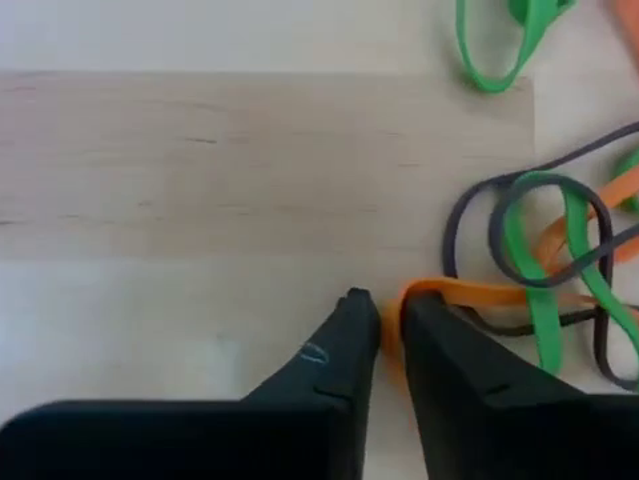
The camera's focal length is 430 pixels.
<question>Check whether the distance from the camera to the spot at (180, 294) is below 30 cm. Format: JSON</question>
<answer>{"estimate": true}</answer>
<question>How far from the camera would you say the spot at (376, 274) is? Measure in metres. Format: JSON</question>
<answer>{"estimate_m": 0.109}</answer>
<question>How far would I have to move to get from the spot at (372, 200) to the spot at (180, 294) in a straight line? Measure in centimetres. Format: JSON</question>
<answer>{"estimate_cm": 5.2}</answer>
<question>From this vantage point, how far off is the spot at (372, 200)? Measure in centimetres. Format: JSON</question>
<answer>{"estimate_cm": 10.8}</answer>
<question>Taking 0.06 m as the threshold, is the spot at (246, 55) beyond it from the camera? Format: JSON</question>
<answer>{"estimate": true}</answer>
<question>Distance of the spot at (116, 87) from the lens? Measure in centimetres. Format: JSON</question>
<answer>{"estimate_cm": 10.6}</answer>
